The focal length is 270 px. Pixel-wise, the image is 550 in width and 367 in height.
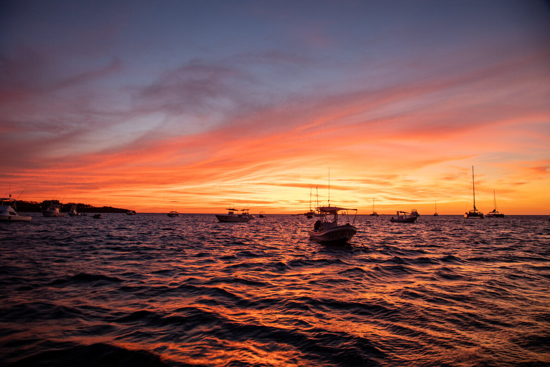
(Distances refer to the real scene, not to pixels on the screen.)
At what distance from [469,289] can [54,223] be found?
88819mm

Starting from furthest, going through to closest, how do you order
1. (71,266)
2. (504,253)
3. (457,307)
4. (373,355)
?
(504,253) → (71,266) → (457,307) → (373,355)

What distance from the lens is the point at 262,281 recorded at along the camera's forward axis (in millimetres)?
15547

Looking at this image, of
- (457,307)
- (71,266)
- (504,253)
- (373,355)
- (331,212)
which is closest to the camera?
(373,355)

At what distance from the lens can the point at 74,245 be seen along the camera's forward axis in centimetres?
2804

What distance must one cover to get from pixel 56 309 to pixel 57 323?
160 cm

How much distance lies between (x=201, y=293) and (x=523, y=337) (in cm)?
1209

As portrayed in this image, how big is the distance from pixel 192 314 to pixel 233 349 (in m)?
3.22

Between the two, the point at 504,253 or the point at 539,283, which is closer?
the point at 539,283

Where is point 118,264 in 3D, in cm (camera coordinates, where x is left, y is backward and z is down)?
(1110, -1899, 584)

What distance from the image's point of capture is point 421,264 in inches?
833

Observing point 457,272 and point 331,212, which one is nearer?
point 457,272

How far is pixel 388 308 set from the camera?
11030mm

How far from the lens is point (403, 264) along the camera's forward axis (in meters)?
21.5

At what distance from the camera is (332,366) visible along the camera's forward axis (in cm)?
666

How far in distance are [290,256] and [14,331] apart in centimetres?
1986

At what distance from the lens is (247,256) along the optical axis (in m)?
24.9

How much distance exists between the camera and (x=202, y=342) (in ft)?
25.5

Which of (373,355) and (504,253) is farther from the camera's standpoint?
(504,253)

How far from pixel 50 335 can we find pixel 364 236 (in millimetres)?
49107

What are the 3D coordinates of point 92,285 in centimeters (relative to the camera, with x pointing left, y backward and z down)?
(909, -1330, 513)

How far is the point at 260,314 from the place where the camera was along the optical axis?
33.5 ft

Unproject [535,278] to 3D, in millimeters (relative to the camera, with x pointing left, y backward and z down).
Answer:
(-15925, -16253, 5816)
